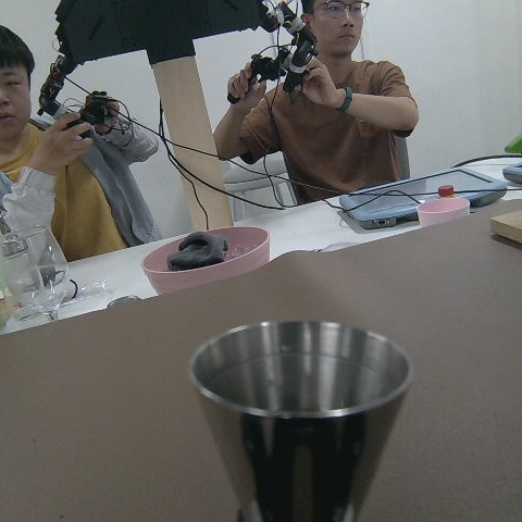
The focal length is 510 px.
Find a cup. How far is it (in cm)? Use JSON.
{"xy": [445, 209], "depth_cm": 78.9}
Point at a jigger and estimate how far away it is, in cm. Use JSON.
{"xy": [295, 430], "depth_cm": 16.3}
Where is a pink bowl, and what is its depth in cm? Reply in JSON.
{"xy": [166, 280], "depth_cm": 68.2}
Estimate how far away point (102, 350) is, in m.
0.48
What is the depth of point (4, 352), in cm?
52.1
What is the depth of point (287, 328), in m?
0.23
